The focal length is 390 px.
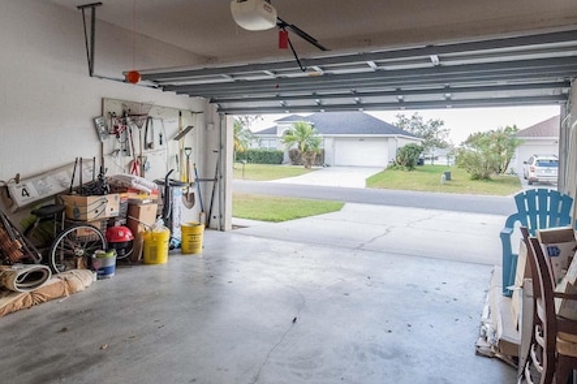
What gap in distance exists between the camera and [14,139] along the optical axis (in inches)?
175

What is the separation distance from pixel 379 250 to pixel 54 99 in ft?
16.1

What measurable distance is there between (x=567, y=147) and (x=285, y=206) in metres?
6.95

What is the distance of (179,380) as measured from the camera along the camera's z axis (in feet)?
8.38

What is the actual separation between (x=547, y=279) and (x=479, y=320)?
1.70 m

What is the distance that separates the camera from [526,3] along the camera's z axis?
4.26m

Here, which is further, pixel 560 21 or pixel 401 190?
pixel 401 190

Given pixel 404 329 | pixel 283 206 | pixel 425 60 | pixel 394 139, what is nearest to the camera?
pixel 404 329

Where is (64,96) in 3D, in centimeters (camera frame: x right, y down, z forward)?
(-284, -121, 487)

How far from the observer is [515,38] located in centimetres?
317

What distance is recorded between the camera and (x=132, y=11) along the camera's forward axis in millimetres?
4815

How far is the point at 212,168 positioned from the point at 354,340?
16.4 feet

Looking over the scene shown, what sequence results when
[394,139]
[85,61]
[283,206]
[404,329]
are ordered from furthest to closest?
[394,139], [283,206], [85,61], [404,329]

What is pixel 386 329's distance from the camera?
3304mm

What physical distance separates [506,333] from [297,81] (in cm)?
365

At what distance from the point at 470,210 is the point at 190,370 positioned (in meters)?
10.2

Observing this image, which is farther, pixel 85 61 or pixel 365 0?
pixel 85 61

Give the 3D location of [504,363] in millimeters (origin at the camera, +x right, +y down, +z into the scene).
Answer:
(1510, 1191, 2815)

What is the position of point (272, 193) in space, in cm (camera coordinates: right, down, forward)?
(-56, 1, 1416)

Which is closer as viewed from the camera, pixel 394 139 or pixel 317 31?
pixel 317 31

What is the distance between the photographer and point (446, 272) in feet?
16.2

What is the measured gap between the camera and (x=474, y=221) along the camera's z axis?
8962 mm

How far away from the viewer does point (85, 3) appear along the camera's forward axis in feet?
15.0
